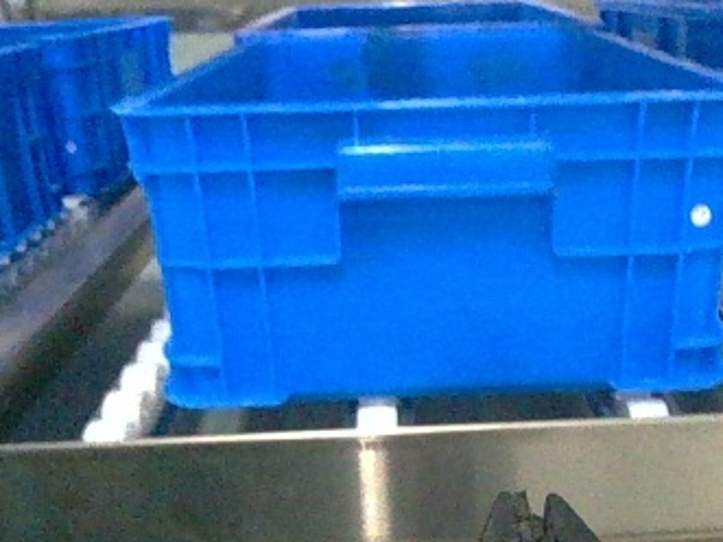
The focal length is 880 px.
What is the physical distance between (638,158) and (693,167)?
0.097 ft

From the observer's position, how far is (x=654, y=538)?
1.411 ft

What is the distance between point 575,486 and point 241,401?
0.184 metres

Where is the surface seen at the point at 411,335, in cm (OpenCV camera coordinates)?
(2.7, 3.5, 46.2)

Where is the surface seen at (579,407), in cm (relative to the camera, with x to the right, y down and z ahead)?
(12.4, 7.8, 48.5)

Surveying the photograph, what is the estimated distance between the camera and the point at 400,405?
48.8 cm

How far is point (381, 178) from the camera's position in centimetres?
41.5

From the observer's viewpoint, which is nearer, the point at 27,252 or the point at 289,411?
the point at 289,411

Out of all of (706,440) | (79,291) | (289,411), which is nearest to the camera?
(706,440)

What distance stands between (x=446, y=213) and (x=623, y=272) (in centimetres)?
9.8

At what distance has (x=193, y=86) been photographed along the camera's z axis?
55.3 cm

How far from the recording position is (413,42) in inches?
32.43

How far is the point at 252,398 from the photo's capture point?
47.8 cm

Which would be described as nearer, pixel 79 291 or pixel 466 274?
pixel 466 274

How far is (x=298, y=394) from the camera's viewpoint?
480 millimetres

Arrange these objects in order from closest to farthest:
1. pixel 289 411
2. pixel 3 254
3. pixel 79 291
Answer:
pixel 289 411, pixel 79 291, pixel 3 254

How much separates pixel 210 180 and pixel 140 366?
175 mm

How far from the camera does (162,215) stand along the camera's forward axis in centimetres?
44.5

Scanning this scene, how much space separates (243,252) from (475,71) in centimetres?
45.1

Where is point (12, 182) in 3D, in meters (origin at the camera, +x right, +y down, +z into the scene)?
(-0.306, -0.076, 0.804)

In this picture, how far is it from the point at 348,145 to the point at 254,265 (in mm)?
80

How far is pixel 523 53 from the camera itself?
82.0 cm

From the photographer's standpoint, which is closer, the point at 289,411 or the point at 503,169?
the point at 503,169
